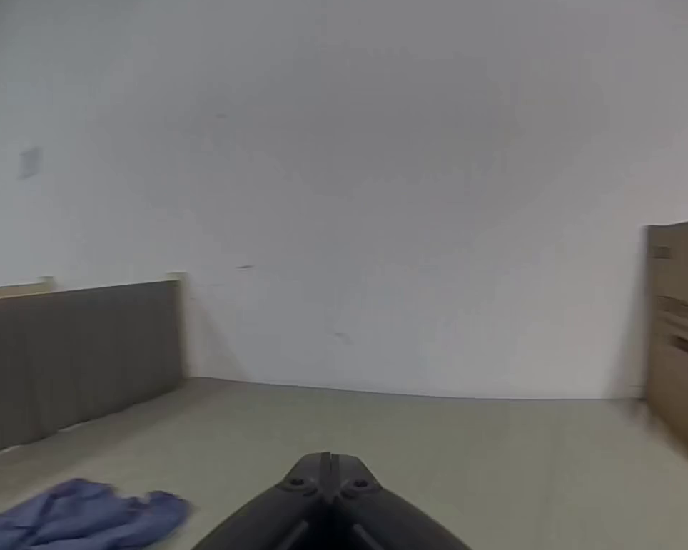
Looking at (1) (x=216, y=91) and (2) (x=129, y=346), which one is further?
(1) (x=216, y=91)

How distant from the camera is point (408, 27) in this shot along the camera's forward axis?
113.8cm

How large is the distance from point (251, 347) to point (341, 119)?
0.808m

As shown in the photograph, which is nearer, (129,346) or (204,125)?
(129,346)

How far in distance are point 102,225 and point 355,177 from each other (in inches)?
43.64

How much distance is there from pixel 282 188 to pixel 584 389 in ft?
3.686

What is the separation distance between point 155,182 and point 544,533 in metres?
1.584

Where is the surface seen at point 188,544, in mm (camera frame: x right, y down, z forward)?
(-222, 390, 474)

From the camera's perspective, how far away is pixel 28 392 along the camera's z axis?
753 mm

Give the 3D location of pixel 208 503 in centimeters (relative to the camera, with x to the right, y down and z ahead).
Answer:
(-22.7, 38.6, 59.1)

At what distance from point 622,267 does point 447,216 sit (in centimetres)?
54.2

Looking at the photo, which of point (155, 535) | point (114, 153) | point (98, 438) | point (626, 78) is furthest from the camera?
point (114, 153)

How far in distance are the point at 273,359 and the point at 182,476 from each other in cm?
66.1

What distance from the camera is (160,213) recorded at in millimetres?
1428

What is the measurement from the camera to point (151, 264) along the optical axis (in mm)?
1454

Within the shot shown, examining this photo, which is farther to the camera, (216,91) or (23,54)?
(23,54)

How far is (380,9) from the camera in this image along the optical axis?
1158 mm

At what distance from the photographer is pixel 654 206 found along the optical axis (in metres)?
0.956

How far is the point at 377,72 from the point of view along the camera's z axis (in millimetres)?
1176

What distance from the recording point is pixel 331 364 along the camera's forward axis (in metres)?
1.263

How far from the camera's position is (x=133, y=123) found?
146.0 centimetres

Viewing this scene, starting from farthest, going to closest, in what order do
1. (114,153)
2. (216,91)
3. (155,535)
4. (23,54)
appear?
(23,54) > (114,153) > (216,91) > (155,535)

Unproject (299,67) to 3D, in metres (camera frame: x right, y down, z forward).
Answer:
(-0.144, -0.698, 1.248)
